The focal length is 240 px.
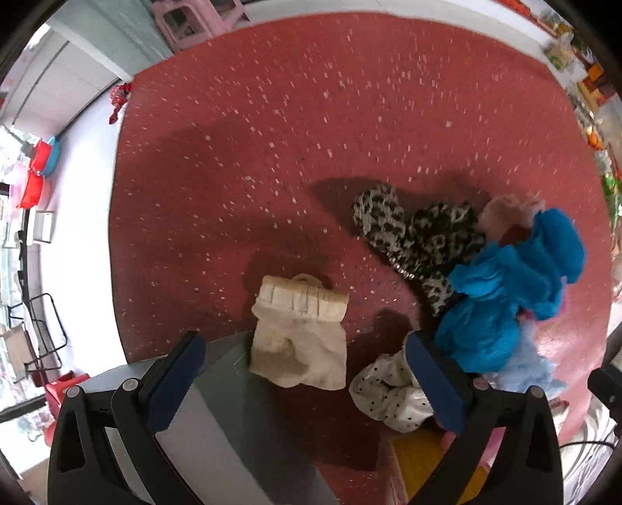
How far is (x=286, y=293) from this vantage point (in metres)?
0.15

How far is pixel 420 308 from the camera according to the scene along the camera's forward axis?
193 mm

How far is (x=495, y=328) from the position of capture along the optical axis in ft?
0.41

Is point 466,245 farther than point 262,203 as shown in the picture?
No

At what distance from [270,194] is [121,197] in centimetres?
20.4

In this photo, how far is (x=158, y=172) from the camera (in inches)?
8.65

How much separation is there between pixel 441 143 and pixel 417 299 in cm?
15.6

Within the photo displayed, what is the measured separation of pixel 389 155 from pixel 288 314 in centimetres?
16.6

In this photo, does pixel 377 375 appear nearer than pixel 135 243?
Yes

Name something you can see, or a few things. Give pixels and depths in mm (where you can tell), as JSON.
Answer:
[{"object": "cream cloth", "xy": [299, 338], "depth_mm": 149}, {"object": "grey tray", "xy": [218, 420]}, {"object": "worktop", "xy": [272, 155], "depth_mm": 206}]

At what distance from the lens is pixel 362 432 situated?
0.652ft

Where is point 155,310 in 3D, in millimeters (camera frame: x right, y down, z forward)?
(-165, 50, 221)

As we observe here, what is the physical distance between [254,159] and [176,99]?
0.16m

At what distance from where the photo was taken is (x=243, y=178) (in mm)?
209

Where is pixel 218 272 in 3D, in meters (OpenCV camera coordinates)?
(-0.081, 0.007, 0.212)

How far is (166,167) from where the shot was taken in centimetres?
21.8

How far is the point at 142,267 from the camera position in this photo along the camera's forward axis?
22.2cm

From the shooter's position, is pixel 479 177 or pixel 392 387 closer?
pixel 392 387
